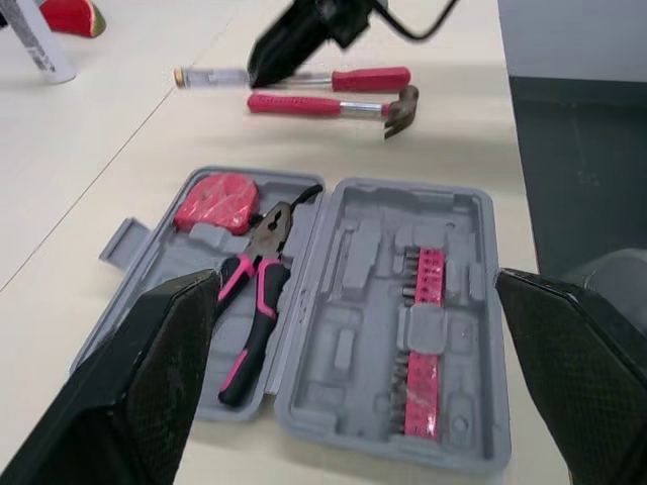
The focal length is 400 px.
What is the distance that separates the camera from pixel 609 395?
6.3 cm

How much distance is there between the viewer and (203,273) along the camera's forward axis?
0.095 meters

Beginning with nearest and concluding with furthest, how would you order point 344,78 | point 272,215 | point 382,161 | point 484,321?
point 484,321 → point 272,215 → point 382,161 → point 344,78

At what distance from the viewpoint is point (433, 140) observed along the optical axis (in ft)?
1.218

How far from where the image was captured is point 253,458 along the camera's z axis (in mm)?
210

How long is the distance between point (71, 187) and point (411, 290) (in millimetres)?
327

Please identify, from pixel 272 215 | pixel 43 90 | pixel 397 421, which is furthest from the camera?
pixel 43 90

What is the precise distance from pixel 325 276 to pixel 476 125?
0.756 ft

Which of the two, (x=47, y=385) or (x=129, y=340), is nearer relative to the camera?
(x=129, y=340)

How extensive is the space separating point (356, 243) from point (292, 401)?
0.116 metres

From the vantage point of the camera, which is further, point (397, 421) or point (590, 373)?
point (397, 421)

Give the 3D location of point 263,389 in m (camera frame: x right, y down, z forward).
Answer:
(-0.035, 0.082, 0.219)

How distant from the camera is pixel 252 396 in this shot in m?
0.224

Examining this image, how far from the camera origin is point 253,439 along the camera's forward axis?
216 millimetres

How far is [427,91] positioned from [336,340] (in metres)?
0.303

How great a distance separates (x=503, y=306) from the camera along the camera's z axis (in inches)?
3.89

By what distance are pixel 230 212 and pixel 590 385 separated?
0.270 m

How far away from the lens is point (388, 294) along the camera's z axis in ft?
0.857

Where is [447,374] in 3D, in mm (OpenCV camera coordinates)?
(69, 76, 227)

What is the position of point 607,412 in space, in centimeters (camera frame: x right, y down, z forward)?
(4.5, 2.8, 6.3)

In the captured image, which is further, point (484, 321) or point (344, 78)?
point (344, 78)

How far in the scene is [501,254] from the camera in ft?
0.929

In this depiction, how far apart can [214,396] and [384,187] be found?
18.7cm
